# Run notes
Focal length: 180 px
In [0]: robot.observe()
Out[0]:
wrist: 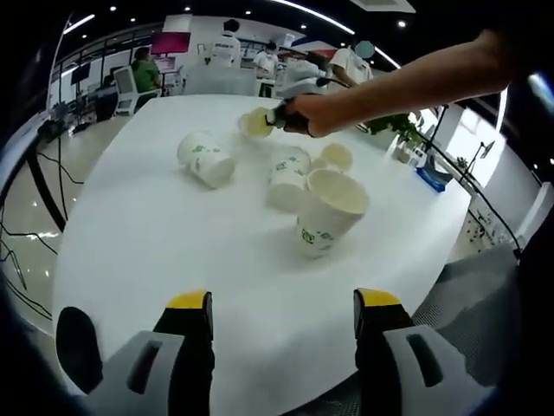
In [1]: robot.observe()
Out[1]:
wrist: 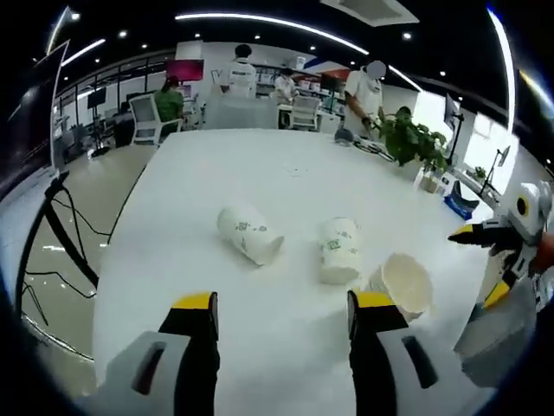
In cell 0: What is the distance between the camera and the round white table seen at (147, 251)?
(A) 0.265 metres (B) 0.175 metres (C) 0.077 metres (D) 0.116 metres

B

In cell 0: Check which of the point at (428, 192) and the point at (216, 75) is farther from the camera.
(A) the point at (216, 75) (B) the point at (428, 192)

A

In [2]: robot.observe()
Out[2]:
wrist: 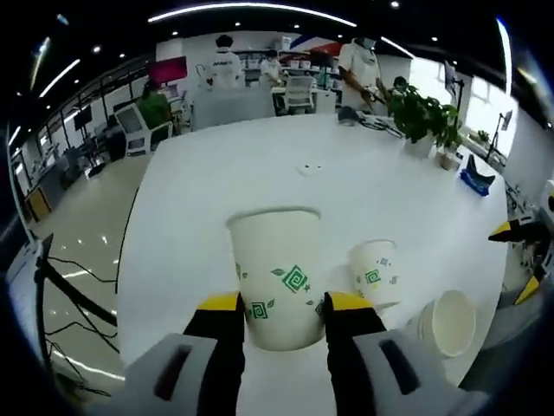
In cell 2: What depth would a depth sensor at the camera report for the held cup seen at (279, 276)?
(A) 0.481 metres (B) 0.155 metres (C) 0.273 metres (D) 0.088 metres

D

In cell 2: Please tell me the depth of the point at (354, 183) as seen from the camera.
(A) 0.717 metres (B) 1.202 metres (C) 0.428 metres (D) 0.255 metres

C

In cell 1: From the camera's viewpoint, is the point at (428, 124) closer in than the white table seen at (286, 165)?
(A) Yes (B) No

B

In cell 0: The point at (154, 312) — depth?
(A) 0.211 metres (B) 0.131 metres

B

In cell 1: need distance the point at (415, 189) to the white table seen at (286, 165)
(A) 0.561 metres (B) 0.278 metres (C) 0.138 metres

A

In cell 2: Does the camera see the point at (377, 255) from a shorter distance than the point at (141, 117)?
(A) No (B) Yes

B

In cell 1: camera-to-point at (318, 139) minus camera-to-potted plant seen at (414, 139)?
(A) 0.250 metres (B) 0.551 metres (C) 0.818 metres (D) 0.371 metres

D

